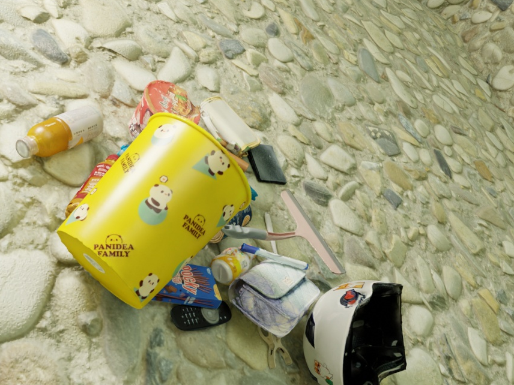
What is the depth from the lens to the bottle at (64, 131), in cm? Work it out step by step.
Edges: (17, 151), (102, 115)
Actual span across the line of sight ≈ 17.7 cm
Span in pixels = √((102 − 17)² + (151 − 115)²) = 92 px
Focal length ≈ 550 px
Distance = focal length × actual span / span in pixels = 550 × 17.7 / 92 = 105.8 cm
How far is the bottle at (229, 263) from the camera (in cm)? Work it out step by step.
Edges: (216, 281), (252, 254)
Actual span across the line of sight ≈ 9.0 cm
Span in pixels = √((252 − 216)² + (281 − 254)²) = 45 px
Distance = focal length × actual span / span in pixels = 550 × 9.0 / 45 = 110.0 cm
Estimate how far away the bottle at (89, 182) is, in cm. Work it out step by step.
Edges: (116, 154), (65, 215)
Actual span across the line of sight ≈ 14.9 cm
Span in pixels = √((116 − 65)² + (215 − 154)²) = 80 px
Distance = focal length × actual span / span in pixels = 550 × 14.9 / 80 = 102.4 cm
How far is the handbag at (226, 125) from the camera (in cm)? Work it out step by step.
Edges: (202, 101), (249, 150)
Actual span across the line of sight ≈ 16.1 cm
Span in pixels = √((249 − 202)² + (150 − 101)²) = 68 px
Distance = focal length × actual span / span in pixels = 550 × 16.1 / 68 = 130.2 cm
